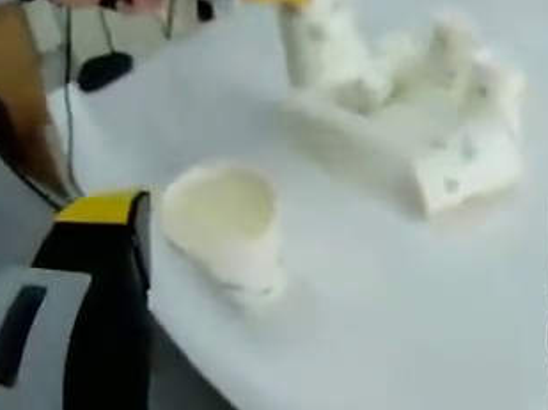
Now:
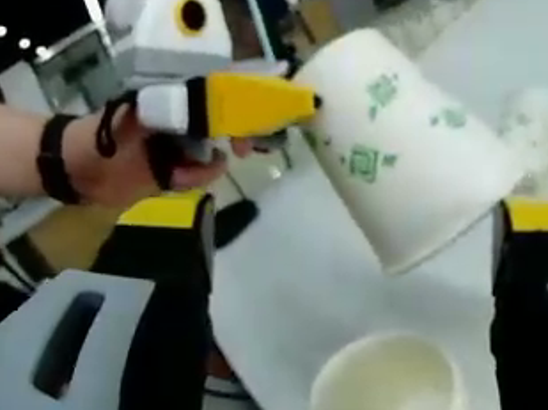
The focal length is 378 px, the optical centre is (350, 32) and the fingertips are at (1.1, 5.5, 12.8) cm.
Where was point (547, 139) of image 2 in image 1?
[393, 72]
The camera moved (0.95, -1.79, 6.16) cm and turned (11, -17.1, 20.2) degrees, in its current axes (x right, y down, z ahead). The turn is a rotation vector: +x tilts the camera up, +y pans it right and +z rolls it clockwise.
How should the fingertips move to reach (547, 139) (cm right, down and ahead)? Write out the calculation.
In image 1: (393, 72)
Lens distortion: too large to triangulate
Depth ≈ 27.5 cm
Right of the camera ≈ 16.4 cm
Down from the camera ≈ 8.9 cm
From the fingertips = (right, down, depth) - fingertips = (16.4, 8.9, 27.5) - (1.1, 5.5, 12.8) = (15.3, 3.4, 14.7) cm
Would closing now pinch that exact spot? no
